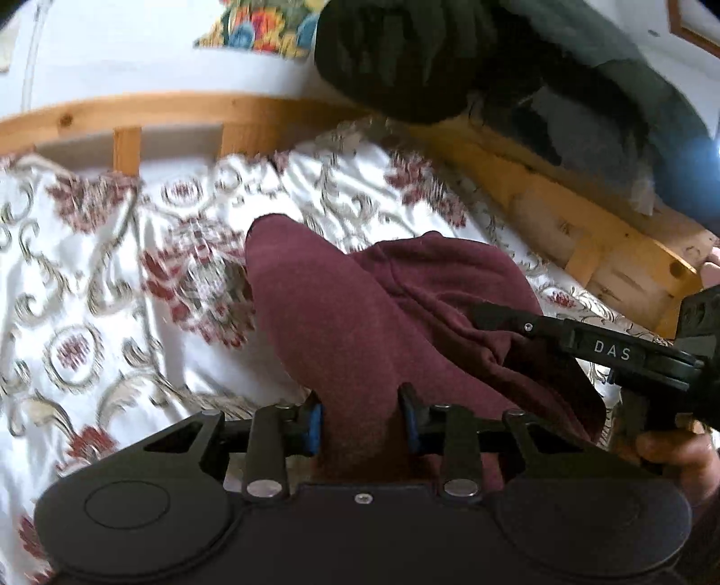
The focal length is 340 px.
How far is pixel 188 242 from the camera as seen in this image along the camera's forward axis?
33.6 centimetres

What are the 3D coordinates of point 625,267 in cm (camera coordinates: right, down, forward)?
(40.5, -6.8, 40.7)

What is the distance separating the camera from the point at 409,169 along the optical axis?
0.502m

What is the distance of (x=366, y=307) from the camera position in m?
0.158

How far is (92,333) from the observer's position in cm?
23.5

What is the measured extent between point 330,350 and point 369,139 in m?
0.467

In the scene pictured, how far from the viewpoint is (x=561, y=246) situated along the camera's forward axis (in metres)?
0.481

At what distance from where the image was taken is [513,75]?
1.202 feet

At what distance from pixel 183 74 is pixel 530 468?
653mm

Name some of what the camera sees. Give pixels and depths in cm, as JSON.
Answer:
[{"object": "small maroon garment", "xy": [360, 315], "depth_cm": 15.4}, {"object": "wooden bed rail", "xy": [180, 113], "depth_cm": 40.3}]

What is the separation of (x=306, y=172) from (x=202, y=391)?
356mm

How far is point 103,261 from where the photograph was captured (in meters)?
0.290

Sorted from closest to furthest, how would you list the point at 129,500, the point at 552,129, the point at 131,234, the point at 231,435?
the point at 129,500, the point at 231,435, the point at 131,234, the point at 552,129

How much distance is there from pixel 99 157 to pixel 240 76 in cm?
28.8

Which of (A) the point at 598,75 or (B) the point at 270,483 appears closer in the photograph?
(B) the point at 270,483

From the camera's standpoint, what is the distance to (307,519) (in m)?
0.052

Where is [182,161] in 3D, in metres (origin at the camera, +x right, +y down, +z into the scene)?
(-0.308, -0.254, 0.472)

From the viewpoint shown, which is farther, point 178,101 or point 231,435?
point 178,101
